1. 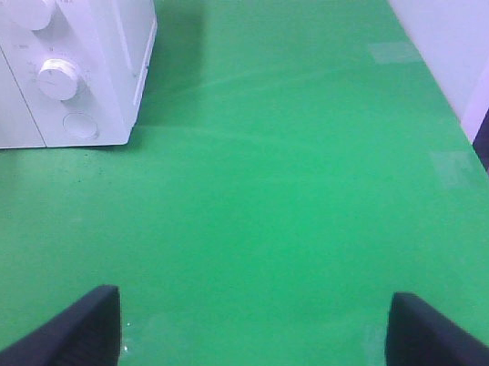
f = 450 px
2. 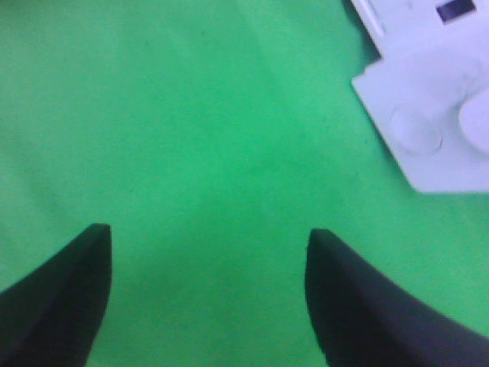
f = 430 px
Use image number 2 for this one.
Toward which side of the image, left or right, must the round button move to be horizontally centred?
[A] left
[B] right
A
